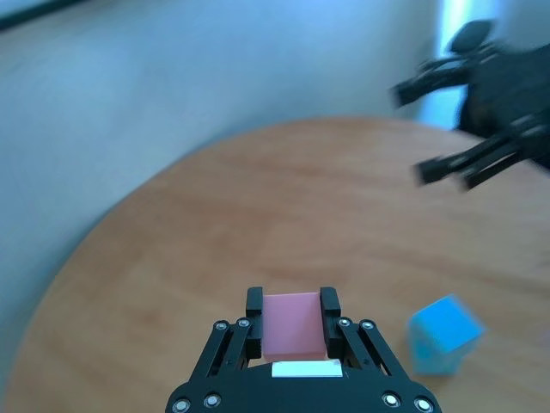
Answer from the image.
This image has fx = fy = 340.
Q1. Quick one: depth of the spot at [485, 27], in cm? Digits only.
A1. 101.4

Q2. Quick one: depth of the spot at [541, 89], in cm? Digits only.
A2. 20.5

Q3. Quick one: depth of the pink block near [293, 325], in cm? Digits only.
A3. 15.9

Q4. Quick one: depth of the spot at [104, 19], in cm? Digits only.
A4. 40.0

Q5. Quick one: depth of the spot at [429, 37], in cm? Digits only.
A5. 106.0

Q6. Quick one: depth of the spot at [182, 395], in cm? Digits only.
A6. 10.5

